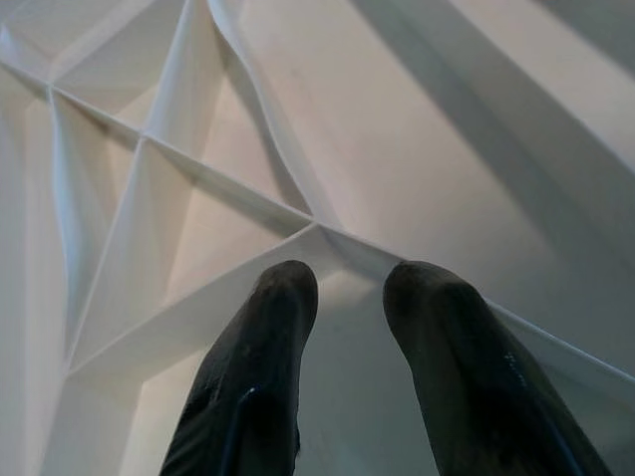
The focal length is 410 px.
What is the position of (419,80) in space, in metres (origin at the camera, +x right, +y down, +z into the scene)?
(0.038, -0.059, 0.150)

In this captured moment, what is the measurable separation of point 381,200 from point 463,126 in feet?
0.125

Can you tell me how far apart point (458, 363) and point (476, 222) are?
0.071 meters

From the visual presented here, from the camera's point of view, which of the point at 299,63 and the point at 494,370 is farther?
the point at 299,63

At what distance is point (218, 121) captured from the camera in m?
0.160

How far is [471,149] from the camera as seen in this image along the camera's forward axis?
13.3 centimetres

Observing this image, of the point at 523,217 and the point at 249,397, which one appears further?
the point at 523,217

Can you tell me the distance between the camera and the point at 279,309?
0.246ft

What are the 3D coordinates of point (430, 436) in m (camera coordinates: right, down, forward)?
(0.021, 0.038, 0.076)

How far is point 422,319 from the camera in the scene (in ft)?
0.259

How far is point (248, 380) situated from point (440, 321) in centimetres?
3.5

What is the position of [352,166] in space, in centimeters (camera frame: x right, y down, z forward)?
(1.2, -2.5, 14.3)

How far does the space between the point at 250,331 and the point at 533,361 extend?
47 millimetres

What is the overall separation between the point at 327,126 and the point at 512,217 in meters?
0.072

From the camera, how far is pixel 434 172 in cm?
13.4

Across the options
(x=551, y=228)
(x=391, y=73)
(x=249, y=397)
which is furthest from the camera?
(x=391, y=73)

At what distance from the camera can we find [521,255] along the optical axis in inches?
4.55

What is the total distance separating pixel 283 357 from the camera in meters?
0.066

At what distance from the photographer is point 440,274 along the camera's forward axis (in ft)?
0.277

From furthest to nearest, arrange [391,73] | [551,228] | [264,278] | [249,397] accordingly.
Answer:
[391,73] > [551,228] > [264,278] > [249,397]

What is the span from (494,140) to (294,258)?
0.075m

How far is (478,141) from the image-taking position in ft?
0.435

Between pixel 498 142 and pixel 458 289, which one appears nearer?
pixel 458 289
